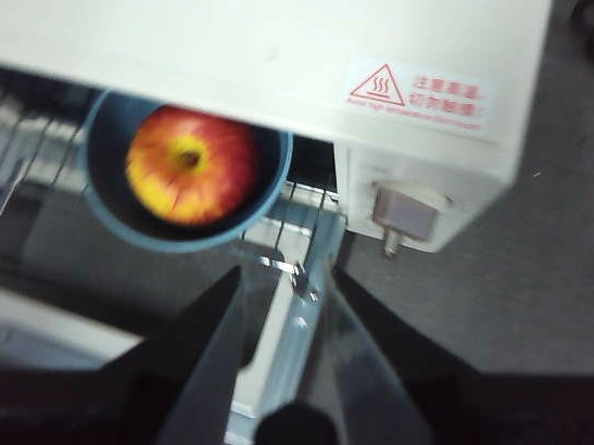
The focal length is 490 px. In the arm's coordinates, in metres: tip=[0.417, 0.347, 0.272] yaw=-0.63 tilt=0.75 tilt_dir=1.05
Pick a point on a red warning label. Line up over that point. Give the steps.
Red warning label: pixel (416, 94)
Where the gripper would land: (316, 335)
Error right in the image ≈ 0.045 m
Error up in the image ≈ 0.074 m
Image right, in the arm's axes = (cos(yaw), sin(yaw)) = (cos(-0.63), sin(-0.63)) = (0.808, -0.589)
Image up, in the arm's axes = (-sin(yaw), cos(yaw)) = (0.589, 0.808)
Move = error right * image right + error up * image up = 0.045 * (0.808, -0.589) + 0.074 * (0.589, 0.808) = (0.080, 0.033) m
Goal = tip + move = (0.417, 0.347) + (0.080, 0.033) = (0.497, 0.380) m
Distance to move = sqrt(0.080^2 + 0.033^2) = 0.087 m
Lined up before moving (within 0.02 m)? 0.087 >= 0.02, so no
